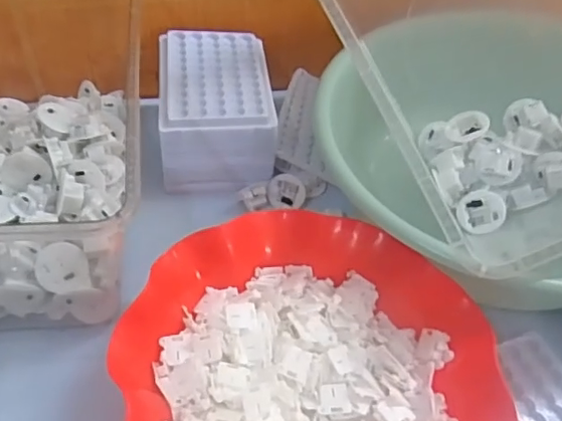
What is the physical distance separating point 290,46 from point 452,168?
0.22 metres

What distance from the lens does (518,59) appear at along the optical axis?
1.620ft

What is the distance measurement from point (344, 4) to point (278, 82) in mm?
110

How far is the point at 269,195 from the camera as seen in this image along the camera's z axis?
0.50m

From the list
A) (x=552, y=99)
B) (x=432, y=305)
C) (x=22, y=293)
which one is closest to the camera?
(x=22, y=293)

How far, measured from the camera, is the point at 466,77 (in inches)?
20.04

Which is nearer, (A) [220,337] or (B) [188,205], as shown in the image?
(A) [220,337]

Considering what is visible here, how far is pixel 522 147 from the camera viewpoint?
452 millimetres

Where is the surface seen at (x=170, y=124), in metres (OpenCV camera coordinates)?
(-0.090, -0.070, 0.449)

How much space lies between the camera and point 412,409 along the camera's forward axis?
0.36m

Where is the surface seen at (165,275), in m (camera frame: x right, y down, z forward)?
(-0.077, 0.044, 0.369)

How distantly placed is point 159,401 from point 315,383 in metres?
0.10

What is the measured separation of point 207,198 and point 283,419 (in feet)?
0.73

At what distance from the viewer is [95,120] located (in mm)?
394

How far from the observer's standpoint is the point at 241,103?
46.8 cm

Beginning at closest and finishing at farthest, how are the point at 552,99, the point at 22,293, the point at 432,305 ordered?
the point at 22,293
the point at 432,305
the point at 552,99

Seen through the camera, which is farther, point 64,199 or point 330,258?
point 330,258

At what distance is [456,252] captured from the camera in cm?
35.3

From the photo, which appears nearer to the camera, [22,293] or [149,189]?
[22,293]

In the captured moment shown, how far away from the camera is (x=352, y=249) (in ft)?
1.35

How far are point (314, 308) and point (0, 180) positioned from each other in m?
0.23

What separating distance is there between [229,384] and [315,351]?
60 millimetres

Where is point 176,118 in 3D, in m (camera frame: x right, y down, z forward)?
(-0.085, -0.075, 0.451)
